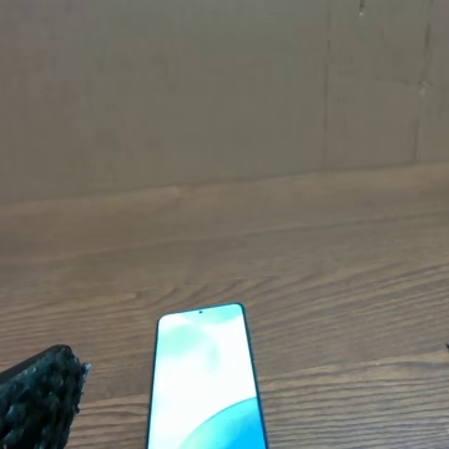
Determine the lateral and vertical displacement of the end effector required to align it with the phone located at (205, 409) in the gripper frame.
4.7 centimeters to the left; 15.8 centimeters down
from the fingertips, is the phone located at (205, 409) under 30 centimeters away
yes
